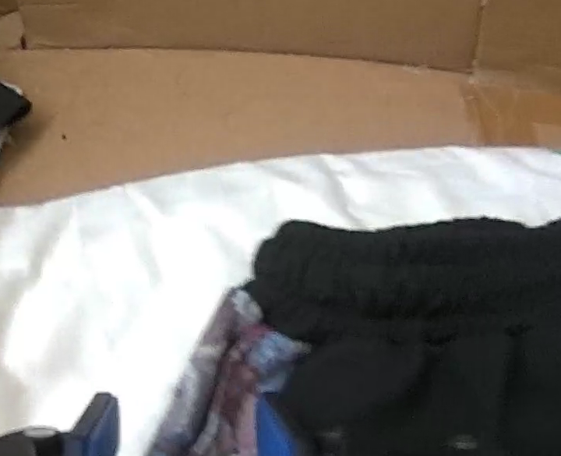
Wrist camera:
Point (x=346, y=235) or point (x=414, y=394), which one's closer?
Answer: point (x=414, y=394)
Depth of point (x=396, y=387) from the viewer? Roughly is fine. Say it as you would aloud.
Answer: eighteen centimetres
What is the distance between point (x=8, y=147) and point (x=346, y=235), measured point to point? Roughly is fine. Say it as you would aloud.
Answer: twenty centimetres
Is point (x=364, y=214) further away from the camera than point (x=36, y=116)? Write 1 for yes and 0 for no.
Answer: 0
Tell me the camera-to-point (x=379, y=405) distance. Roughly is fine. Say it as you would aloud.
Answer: seventeen centimetres
